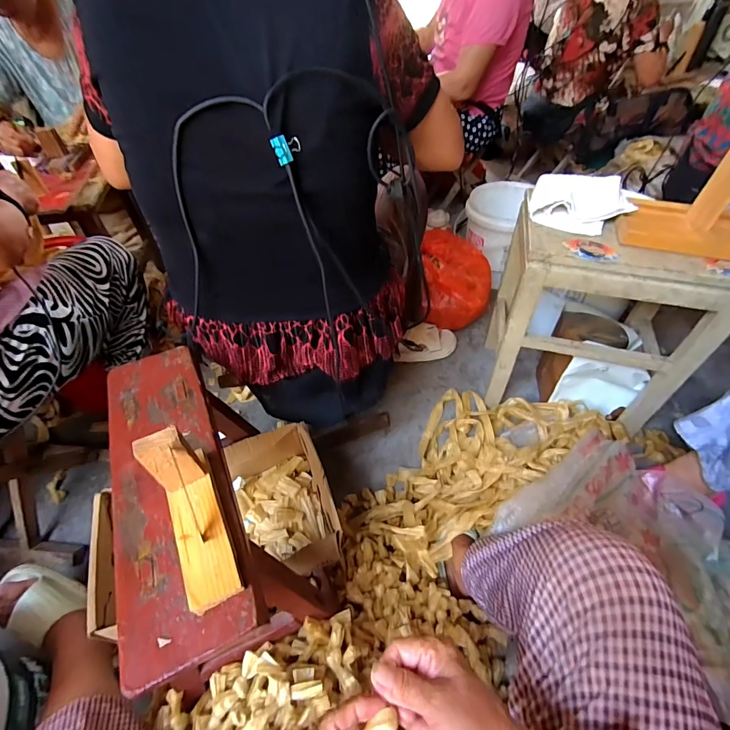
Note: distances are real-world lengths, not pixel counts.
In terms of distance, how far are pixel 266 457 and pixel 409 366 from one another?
0.524m

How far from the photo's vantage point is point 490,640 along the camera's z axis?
58.5 centimetres

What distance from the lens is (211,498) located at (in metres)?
0.393

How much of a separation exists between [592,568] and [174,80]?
605mm

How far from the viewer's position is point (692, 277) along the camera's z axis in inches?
23.67

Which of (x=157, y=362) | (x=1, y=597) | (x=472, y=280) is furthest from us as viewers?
(x=472, y=280)

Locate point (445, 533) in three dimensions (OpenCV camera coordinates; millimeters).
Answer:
(146, 306, 693)

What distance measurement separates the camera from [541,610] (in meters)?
0.361

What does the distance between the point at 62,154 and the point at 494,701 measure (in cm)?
139.8

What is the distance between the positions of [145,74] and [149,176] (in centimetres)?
10.3

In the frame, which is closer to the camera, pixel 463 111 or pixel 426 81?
pixel 426 81

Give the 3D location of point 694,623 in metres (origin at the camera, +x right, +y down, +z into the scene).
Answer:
(0.430, 0.338, 0.499)

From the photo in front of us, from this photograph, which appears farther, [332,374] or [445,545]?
[445,545]

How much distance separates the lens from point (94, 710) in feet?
1.548

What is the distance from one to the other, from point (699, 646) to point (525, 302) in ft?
1.798

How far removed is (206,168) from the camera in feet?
1.365

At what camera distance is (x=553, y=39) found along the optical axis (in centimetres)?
141.1

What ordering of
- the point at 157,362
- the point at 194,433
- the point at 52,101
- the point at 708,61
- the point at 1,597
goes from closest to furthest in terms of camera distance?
the point at 194,433, the point at 157,362, the point at 1,597, the point at 52,101, the point at 708,61

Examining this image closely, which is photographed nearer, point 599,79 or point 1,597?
point 1,597

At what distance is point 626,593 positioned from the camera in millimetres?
317

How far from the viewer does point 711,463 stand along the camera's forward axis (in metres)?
0.663

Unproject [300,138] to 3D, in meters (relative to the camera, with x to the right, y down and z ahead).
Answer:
(-0.070, -0.243, 0.411)

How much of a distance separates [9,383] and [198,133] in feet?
1.667
